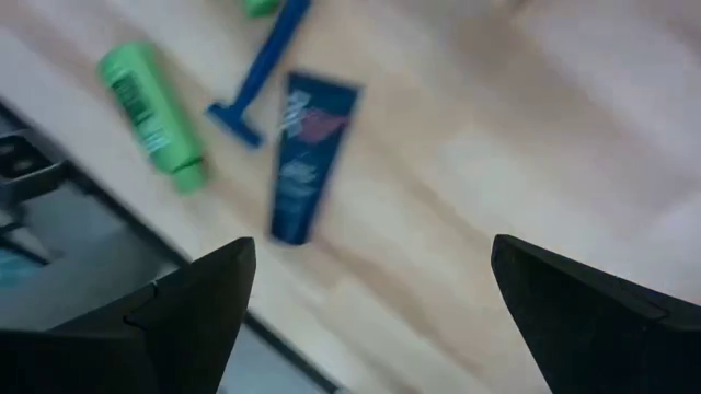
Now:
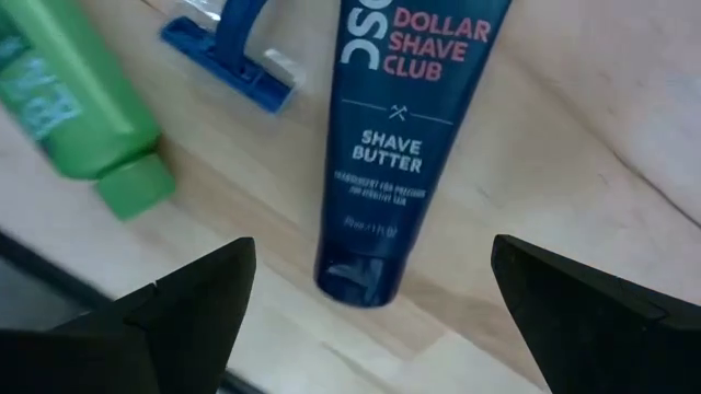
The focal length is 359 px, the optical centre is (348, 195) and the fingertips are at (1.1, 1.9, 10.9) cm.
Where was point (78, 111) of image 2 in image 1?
[169, 141]
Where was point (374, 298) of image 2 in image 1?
[295, 241]
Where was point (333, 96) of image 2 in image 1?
[281, 141]
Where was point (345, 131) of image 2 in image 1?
[284, 160]
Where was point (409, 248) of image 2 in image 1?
[312, 217]
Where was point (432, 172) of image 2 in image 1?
[320, 180]
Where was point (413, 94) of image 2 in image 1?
[313, 145]
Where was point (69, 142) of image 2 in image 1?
[164, 155]
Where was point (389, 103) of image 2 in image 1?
[302, 148]
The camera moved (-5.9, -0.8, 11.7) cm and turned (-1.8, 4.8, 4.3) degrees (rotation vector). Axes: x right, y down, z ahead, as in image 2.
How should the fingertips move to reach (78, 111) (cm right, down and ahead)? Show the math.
Same point in image 1: (169, 141)
Lens distortion: small
Without the rotation = (169, 141) rotated by (1.8, -4.8, -4.3) degrees = (124, 142)
Disparity in x = 124 - 78 = 46 px
Pixels from centre = 124 - 348 = -224 px
Depth = (focal length × move right - pixels from centre × move ahead) / disparity = (359 × (-5.9) - (-224) × 11.7) / 46 = (-2118.1 - (-2620.8)) / 46 = 502.7 / 46 = 10.9 cm
Right of the camera = (x - centre x) × depth / focal length = (78 - 348) × 10.9 / 359 = -8.2 cm
Down from the camera = (y - centre y) × depth / focal length = (111 - 195) × 10.9 / 359 = -2.6 cm
Offset = (right, down, depth) - fingertips = (-8.2, -2.6, 10.9) - (1.1, 1.9, 10.9) = (-9.3, -4.5, 0.0) cm
Would closing now pinch that exact spot? no
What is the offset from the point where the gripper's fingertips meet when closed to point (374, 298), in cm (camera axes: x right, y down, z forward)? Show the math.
Same point in image 1: (295, 241)
Lens distortion: small
Without the rotation = (295, 241) rotated by (1.8, -4.8, -4.3) degrees = (267, 235)
Disparity in x = 267 - 374 = -107 px
Pixels from centre = 267 - 348 = -81 px
Depth = (focal length × move right - pixels from centre × move ahead) / disparity = (359 × (-5.9) - (-81) × 11.7) / (-107) = (-2118.1 - (-947.7)) / (-107) = -1170.4 / (-107) = 10.9 cm
Right of the camera = (x - centre x) × depth / focal length = (374 - 348) × 10.9 / 359 = 0.8 cm
Down from the camera = (y - centre y) × depth / focal length = (298 - 195) × 10.9 / 359 = 3.1 cm
Offset = (right, down, depth) - fingertips = (0.8, 3.1, 10.9) - (1.1, 1.9, 10.9) = (-0.3, 1.2, 0.0) cm
Would closing now pinch that exact spot? maybe
